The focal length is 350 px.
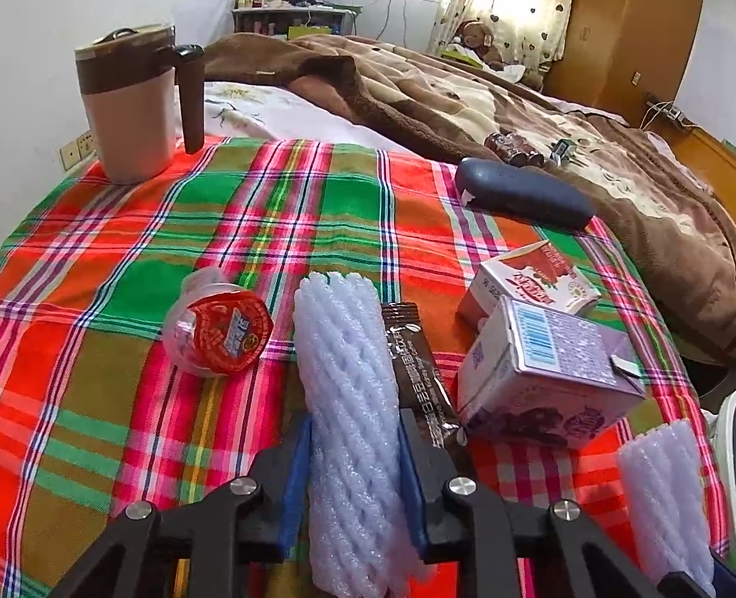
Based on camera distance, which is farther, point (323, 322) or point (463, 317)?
point (463, 317)

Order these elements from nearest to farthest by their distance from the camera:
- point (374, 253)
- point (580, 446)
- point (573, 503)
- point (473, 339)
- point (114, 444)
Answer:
point (573, 503) → point (114, 444) → point (580, 446) → point (473, 339) → point (374, 253)

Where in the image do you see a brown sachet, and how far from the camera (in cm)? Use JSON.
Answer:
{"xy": [417, 374], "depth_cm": 14.6}

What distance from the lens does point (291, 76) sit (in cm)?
63.0

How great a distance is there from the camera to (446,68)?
1.202 metres

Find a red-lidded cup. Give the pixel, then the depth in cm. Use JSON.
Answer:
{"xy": [217, 334], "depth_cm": 13.1}

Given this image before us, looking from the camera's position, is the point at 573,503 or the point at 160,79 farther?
the point at 160,79

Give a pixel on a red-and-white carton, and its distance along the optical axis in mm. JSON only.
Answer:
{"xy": [531, 282], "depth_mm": 167}

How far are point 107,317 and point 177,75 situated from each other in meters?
0.179

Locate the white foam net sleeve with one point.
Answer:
(348, 419)

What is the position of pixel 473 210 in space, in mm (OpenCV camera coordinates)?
(86, -73, 273)

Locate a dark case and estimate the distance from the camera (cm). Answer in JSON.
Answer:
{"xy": [525, 196], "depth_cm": 27.6}

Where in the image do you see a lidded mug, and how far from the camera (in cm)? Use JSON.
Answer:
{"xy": [131, 105], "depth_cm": 19.1}

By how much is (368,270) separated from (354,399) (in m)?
0.105

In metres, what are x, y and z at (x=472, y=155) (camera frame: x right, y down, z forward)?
(0.156, -0.216, 0.481)

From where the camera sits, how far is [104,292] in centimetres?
15.6

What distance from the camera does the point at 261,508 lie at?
2.64 inches

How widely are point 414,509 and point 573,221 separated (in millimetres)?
312

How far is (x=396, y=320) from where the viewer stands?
16.7cm

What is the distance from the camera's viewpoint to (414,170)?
11.94 inches

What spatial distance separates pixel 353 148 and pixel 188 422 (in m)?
0.279

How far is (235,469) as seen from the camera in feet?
0.374

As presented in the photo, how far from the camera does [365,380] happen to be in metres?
0.109
